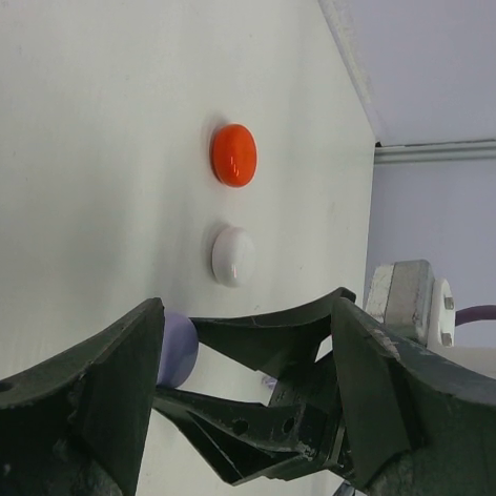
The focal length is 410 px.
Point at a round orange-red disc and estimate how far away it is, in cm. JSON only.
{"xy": [232, 149], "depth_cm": 30.8}
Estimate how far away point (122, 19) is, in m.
0.23
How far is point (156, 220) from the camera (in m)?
0.26
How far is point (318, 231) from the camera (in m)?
0.56
